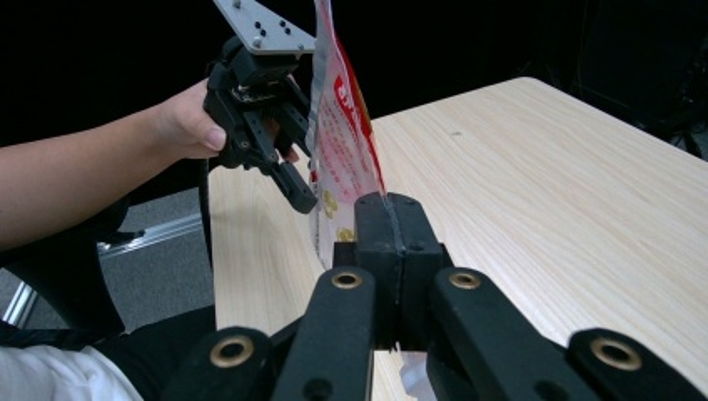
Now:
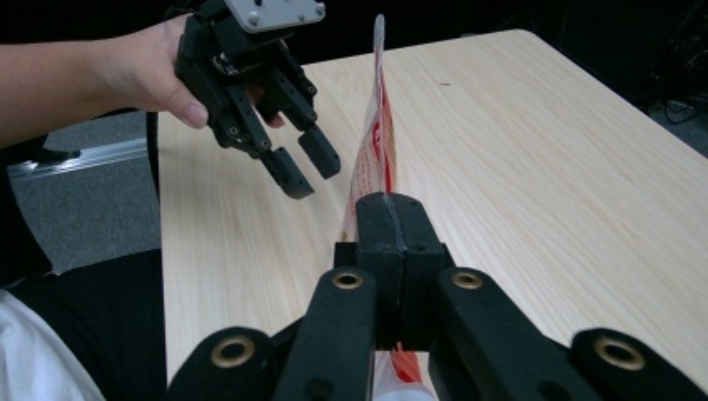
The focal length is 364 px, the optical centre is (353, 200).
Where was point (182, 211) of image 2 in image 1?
[231, 265]
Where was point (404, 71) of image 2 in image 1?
[419, 127]
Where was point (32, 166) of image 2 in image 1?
[106, 247]
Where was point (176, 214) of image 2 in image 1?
[225, 268]
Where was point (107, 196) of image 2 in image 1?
[167, 268]
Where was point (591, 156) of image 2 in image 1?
[603, 181]
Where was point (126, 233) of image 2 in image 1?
[183, 301]
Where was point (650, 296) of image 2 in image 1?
[679, 309]
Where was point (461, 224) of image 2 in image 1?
[479, 256]
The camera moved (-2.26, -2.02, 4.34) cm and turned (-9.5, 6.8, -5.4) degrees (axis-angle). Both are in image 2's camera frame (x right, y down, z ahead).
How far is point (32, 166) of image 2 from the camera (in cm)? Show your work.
Match in image 1: (106, 247)
Lens distortion: small
Corrected for the turn = (106, 247) rotated by (9.5, -6.8, 5.4) degrees = (37, 160)
Shift in y = 160 - 166 = -6 px, too small to triangulate
Depth ≈ 117.2 cm
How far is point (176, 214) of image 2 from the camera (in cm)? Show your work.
Match in image 1: (225, 268)
Lens distortion: small
Corrected for the turn = (225, 268) rotated by (9.5, -6.8, 5.4) degrees = (173, 194)
Shift in y = 194 - 214 = -20 px
Pixels from centre = 194 - 200 = -6 px
Depth = (focal length * move down - pixels from centre * move ahead) / shift = (364 * (-2.02) - (-6) * 4.34) / (-20) = (-735.28 - (-26.04)) / (-20) = -709.24 / (-20) = 35.5 cm
